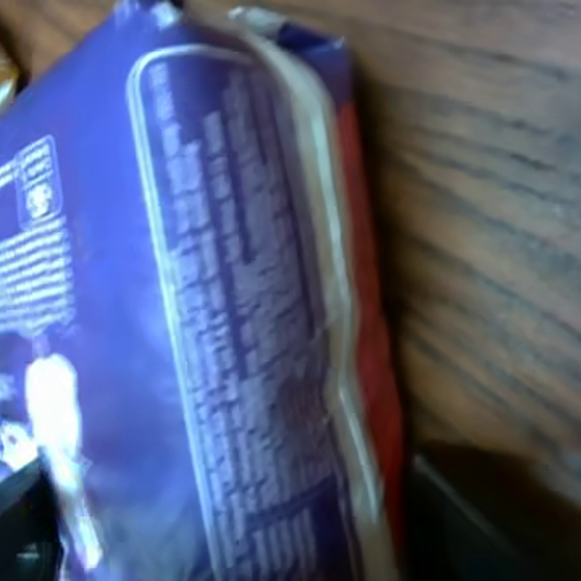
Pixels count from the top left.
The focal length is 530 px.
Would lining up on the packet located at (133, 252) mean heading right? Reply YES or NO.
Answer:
NO
